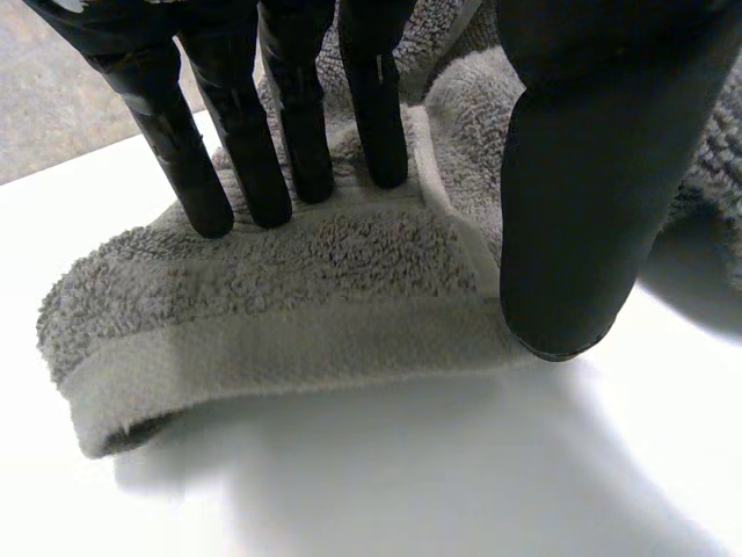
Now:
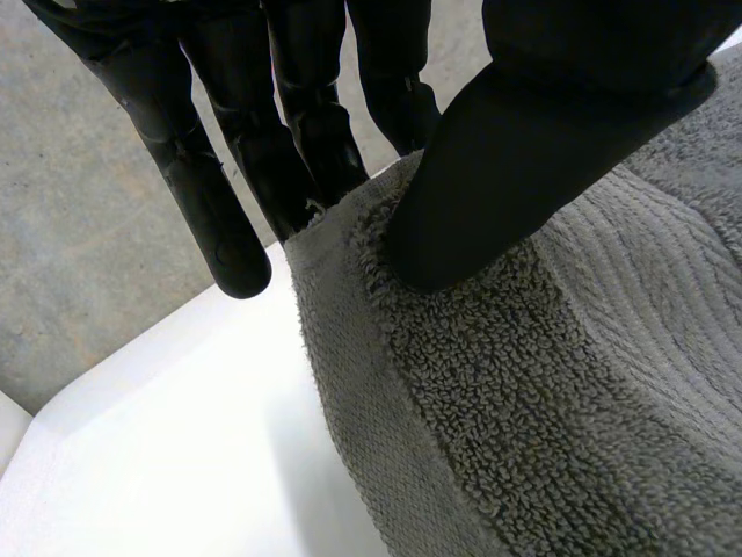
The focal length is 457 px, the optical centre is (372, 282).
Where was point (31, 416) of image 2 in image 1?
out of view
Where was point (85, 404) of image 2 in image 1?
out of view
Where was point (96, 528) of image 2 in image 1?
out of view
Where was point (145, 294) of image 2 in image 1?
[28, 141]
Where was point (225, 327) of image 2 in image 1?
[81, 187]
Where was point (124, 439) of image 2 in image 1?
out of view
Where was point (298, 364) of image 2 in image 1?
[104, 228]
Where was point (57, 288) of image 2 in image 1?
out of view
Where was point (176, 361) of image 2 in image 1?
[28, 206]
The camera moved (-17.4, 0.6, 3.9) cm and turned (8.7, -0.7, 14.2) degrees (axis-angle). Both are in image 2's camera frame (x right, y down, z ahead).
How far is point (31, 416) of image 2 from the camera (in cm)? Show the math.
Match in image 1: out of view, so can't triangulate
Depth ~ 52.6 cm
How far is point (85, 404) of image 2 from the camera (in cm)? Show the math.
Match in image 1: out of view, so can't triangulate
Depth ~ 47.3 cm
